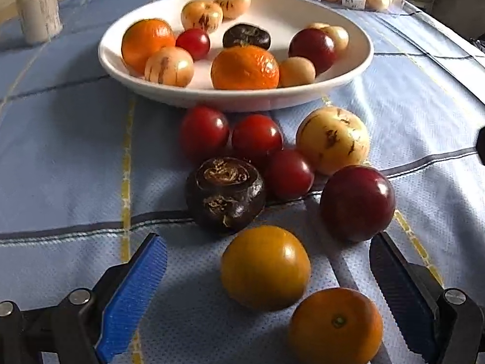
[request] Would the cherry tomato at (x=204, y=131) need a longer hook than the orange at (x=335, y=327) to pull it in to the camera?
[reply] yes
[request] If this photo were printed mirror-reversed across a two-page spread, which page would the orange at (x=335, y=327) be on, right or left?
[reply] left
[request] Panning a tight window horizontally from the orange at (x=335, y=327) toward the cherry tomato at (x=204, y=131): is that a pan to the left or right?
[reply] left
